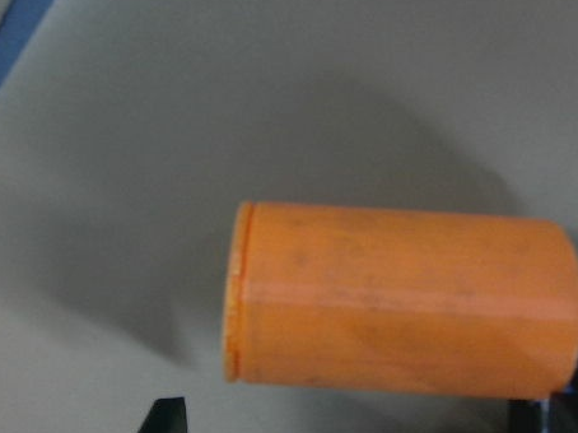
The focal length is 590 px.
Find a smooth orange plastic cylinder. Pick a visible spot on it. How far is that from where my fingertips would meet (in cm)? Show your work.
Where the fingertips would meet: pixel (362, 409), depth ≈ 16.0 cm
Smooth orange plastic cylinder: pixel (348, 297), depth ≈ 13.1 cm
Ahead = object depth − fingertip depth = 13.1 − 16.0 = -2.9 cm
Right of the fingertips ≈ -0.5 cm
Down from the fingertips ≈ -3.5 cm
Total distance = √(ahead² + right² + down²) = √((-2.9)² + (-0.5)² + (-3.5)²) = 4.6 cm
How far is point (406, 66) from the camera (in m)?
0.165
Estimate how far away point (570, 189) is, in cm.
17.3
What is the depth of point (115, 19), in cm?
16.1
